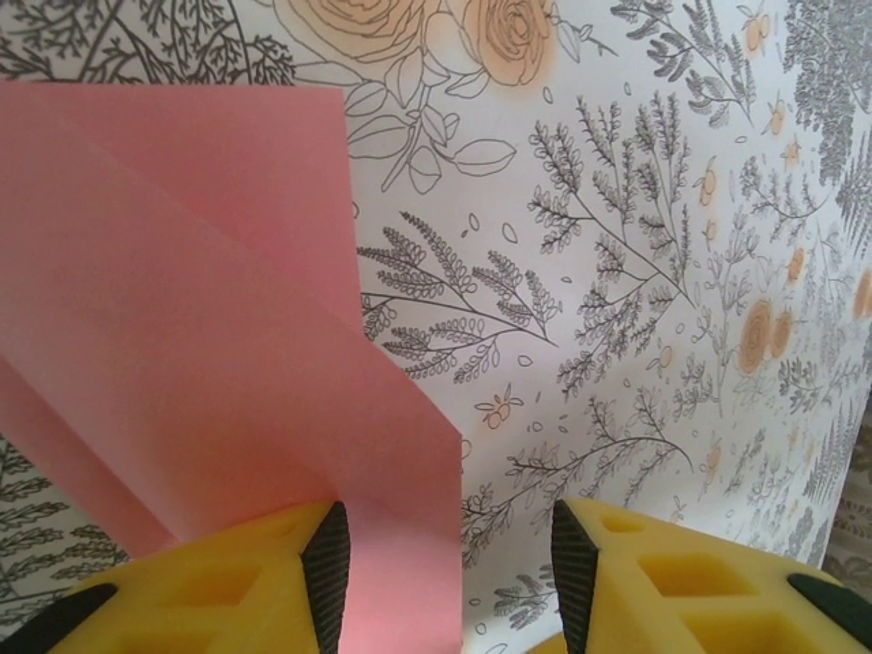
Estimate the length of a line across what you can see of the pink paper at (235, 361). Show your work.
Physical size ≈ 4.3 cm
Edges: (124, 482), (302, 289)
Apparent size = √((302 - 124)² + (482 - 289)²) = 263 px
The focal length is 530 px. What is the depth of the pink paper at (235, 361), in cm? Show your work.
Distance from the camera = focal length × physical size / apparent size = 530 × 4.3 / 263 = 8.7 cm
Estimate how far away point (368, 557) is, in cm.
11.4
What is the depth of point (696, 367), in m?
0.230
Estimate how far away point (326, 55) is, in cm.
9.6
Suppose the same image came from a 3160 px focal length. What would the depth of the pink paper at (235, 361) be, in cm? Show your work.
Distance from the camera = focal length × physical size / apparent size = 3160 × 4.3 / 263 = 51.7 cm
